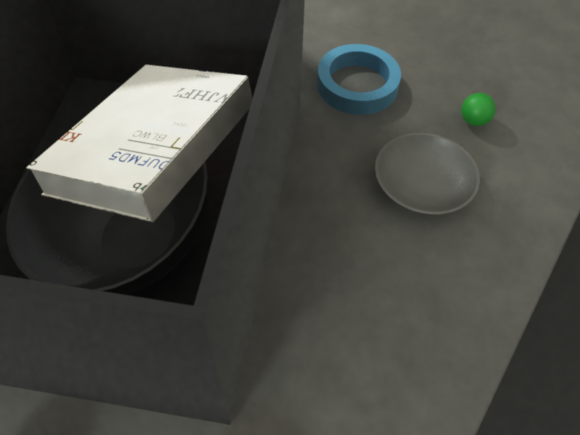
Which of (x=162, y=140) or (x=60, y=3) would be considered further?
(x=60, y=3)

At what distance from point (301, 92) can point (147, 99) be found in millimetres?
257

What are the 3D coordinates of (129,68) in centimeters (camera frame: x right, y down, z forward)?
(-19.9, -18.5, 71.6)

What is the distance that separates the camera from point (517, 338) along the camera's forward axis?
555 millimetres

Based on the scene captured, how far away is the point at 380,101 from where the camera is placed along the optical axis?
70.9cm

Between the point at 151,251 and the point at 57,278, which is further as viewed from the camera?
the point at 151,251

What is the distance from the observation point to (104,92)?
2.394ft

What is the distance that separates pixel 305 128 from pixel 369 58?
14.0 cm

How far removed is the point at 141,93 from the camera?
0.55m

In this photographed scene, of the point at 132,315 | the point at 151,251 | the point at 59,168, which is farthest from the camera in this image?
the point at 151,251

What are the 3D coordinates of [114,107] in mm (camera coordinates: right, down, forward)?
(-162, -102, 534)

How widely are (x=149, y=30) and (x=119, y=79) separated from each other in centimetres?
9.9

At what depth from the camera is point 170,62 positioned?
69.7 centimetres

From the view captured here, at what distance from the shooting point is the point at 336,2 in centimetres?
84.7

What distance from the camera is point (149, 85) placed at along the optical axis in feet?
1.82

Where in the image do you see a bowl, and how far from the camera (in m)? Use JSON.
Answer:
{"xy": [427, 173], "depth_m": 0.663}

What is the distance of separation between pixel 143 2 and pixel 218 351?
422 millimetres

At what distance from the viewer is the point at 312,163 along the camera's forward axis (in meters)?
0.67
